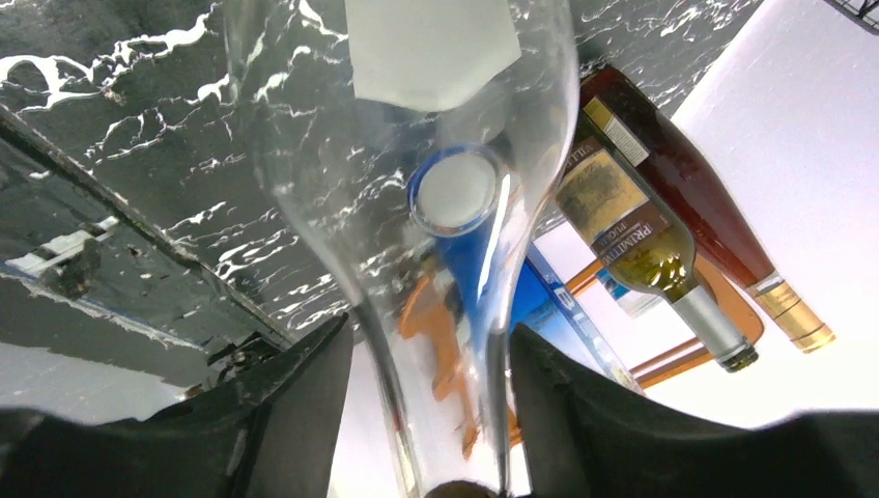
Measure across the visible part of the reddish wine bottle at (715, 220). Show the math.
Actual size ≈ 32.1 cm
Edges: (594, 72), (818, 347)
Apparent size = √((818 − 594)² + (347 − 72)²) = 355 px
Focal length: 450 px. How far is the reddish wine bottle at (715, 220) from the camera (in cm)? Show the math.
Distance = focal length × actual size / apparent size = 450 × 32.1 / 355 = 40.7 cm
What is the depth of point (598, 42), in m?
0.414
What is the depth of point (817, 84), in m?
0.573
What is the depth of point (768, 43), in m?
0.593
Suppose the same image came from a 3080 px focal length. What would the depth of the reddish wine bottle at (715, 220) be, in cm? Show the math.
Distance = focal length × actual size / apparent size = 3080 × 32.1 / 355 = 278.5 cm
